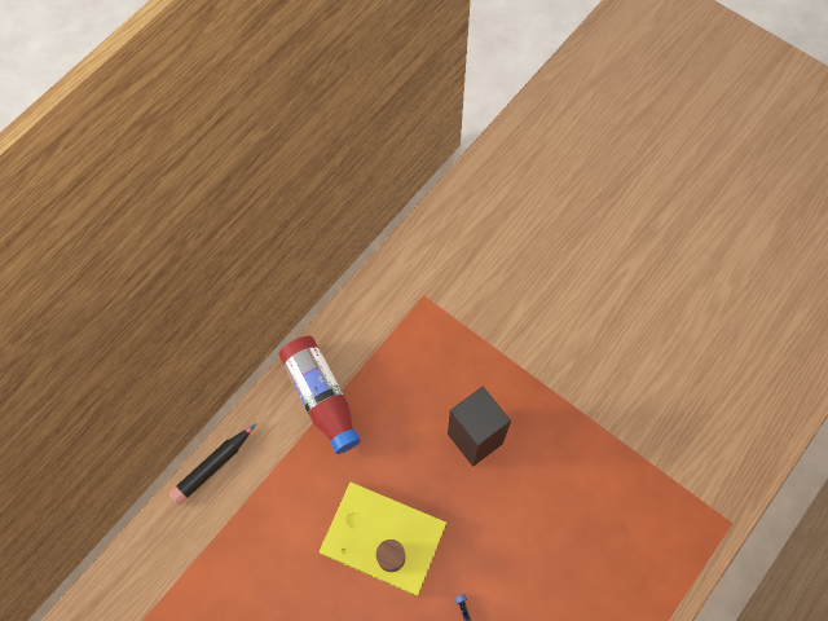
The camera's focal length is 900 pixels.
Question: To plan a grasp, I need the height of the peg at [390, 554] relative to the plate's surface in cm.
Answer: 3

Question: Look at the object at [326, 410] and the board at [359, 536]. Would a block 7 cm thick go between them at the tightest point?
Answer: no

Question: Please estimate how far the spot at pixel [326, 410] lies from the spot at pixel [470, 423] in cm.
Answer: 16

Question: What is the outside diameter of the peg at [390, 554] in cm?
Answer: 3

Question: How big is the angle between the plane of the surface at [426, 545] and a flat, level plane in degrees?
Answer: 0

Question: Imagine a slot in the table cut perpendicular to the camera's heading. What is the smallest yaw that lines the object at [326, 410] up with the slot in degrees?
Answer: 62

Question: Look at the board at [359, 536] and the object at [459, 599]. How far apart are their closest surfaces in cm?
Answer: 4

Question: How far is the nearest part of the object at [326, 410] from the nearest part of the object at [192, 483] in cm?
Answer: 6

